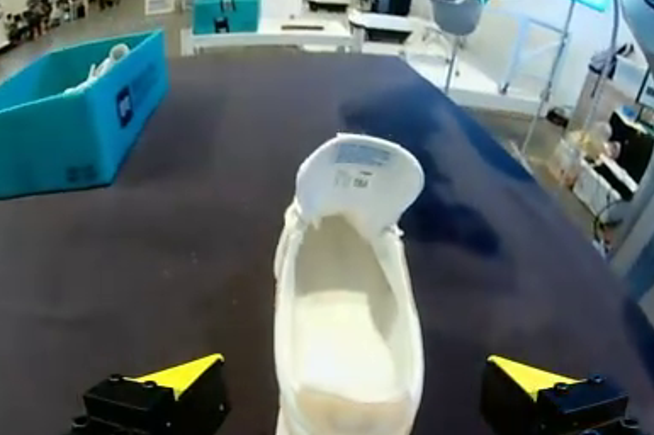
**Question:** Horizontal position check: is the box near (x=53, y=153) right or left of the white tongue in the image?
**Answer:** left

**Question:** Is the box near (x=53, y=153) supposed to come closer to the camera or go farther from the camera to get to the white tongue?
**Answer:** closer

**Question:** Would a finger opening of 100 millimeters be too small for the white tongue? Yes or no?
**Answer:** no

